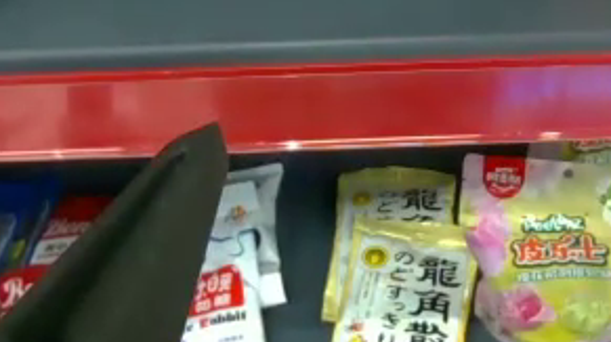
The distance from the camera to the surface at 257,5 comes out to 34 cm.
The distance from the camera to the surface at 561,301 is 59 cm.
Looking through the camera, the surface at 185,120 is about 33 cm away.
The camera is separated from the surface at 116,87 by 33 cm.
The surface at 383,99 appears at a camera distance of 31 cm.
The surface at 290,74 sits 32 cm from the camera.
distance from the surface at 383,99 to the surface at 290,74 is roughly 4 cm
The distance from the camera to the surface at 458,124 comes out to 31 cm.
